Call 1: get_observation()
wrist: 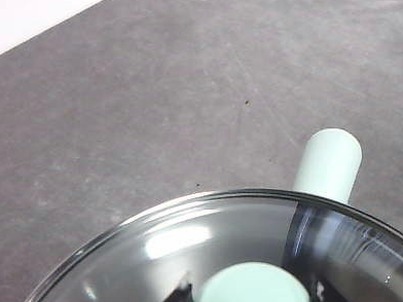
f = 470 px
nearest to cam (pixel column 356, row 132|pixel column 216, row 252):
pixel column 216, row 252
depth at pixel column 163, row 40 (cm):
58
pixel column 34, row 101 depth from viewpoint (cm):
50
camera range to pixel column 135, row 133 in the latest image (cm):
46
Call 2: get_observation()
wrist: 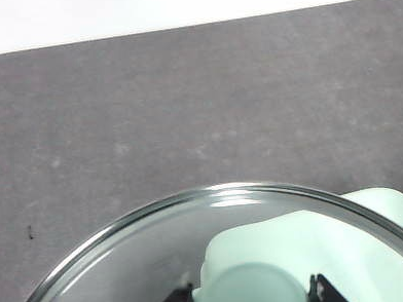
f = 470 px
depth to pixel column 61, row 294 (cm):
16
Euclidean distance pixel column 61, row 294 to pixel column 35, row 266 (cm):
27
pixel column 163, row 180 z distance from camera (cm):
47
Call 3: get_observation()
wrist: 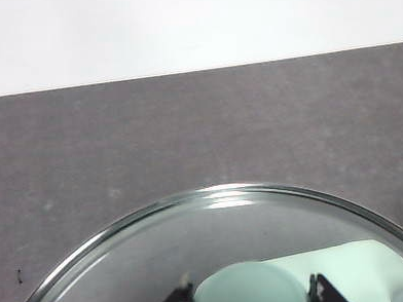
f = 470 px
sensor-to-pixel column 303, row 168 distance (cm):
53
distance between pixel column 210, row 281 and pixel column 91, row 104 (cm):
53
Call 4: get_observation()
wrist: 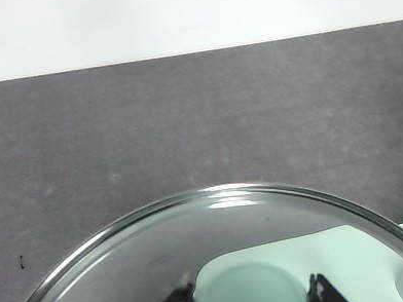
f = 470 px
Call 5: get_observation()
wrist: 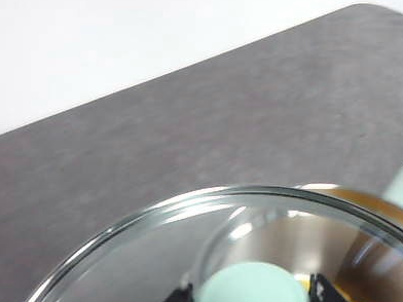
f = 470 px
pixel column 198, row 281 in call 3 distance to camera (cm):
17
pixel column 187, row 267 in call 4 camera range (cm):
17
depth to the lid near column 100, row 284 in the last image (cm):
17
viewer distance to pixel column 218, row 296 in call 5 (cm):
11
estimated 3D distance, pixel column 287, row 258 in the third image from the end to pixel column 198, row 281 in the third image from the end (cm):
4
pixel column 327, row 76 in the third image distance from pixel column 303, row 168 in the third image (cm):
19
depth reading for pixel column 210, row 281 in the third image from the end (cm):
11
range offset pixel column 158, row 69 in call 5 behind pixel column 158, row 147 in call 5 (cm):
13
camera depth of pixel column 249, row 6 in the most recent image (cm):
76
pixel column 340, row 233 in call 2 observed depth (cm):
18
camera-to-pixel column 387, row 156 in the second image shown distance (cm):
48
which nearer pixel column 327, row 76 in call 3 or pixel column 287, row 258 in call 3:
pixel column 287, row 258 in call 3
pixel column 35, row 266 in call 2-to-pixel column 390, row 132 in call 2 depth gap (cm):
9
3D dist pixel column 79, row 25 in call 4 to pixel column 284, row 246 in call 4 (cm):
49
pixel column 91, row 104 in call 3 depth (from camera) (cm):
62
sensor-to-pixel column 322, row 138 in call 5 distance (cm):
59
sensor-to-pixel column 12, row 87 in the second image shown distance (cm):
57
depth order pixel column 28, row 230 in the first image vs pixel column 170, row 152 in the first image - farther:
pixel column 170, row 152 in the first image
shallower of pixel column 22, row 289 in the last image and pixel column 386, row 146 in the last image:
pixel column 22, row 289 in the last image
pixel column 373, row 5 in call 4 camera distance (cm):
68
